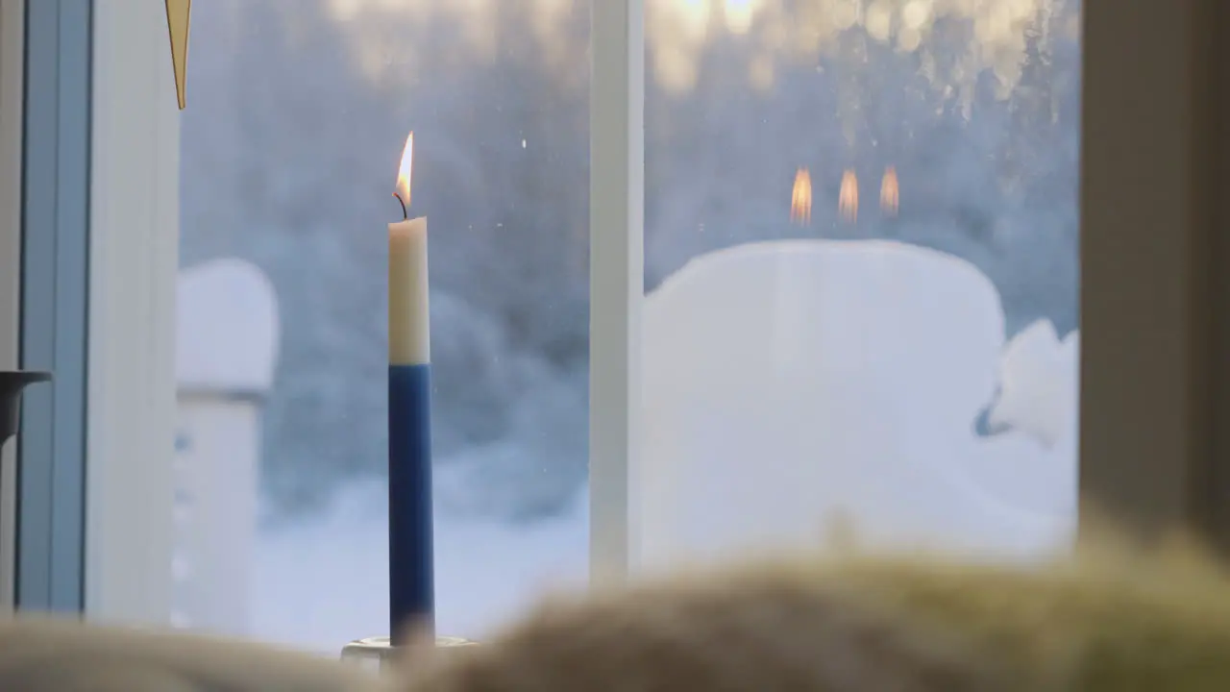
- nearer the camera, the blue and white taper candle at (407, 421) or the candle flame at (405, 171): the blue and white taper candle
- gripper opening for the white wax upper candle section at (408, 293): 0.7 inches
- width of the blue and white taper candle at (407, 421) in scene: 0.8 inches
